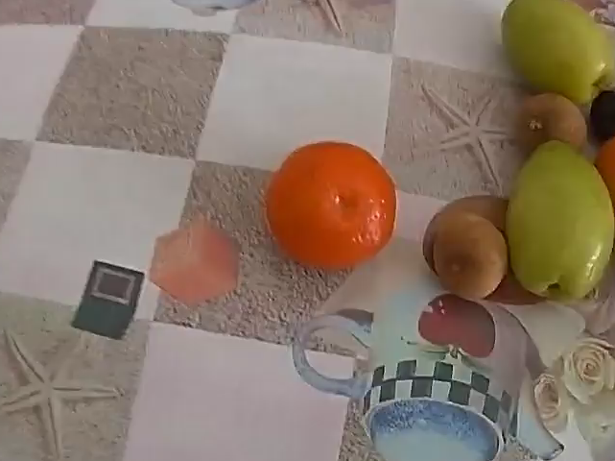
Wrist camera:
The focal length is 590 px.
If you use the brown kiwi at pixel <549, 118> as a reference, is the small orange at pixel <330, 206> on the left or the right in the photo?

Left

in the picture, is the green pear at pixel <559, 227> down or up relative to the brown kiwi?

Down

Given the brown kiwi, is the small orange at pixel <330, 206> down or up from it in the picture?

Down

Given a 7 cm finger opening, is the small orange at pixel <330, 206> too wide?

No

